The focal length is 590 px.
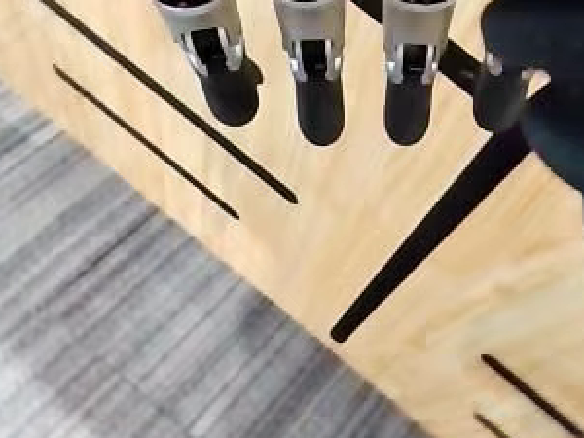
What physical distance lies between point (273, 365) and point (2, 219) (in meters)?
0.36

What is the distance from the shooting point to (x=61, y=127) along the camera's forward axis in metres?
0.76

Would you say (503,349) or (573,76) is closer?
(573,76)

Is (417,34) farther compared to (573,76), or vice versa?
(417,34)

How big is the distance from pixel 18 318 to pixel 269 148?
40.2cm

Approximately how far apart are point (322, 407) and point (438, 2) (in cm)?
61.0

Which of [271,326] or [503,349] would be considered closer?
[503,349]

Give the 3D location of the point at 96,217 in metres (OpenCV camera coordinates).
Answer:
(-0.237, 0.001, 0.776)

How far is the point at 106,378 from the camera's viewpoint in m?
0.68

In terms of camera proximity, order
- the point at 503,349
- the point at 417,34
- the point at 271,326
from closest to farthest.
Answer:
the point at 417,34
the point at 503,349
the point at 271,326

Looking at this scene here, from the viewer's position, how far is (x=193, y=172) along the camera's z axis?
0.60 meters

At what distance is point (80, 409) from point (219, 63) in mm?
599

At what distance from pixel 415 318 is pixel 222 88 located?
38.4 cm

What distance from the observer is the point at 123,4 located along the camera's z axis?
1.550ft

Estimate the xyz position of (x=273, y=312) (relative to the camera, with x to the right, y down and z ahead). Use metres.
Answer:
(-0.022, 0.118, 0.738)

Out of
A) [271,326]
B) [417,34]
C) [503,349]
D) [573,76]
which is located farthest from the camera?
[271,326]

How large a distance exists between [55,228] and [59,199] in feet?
0.13

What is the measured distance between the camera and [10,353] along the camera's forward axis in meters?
0.69

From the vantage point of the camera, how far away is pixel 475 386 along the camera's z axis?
52.3 cm

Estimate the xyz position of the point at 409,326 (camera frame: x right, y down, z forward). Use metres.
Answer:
(0.109, 0.099, 0.527)

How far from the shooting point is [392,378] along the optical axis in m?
0.64

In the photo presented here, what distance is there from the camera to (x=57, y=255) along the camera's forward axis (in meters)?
0.75

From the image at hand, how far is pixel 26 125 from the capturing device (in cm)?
82.0
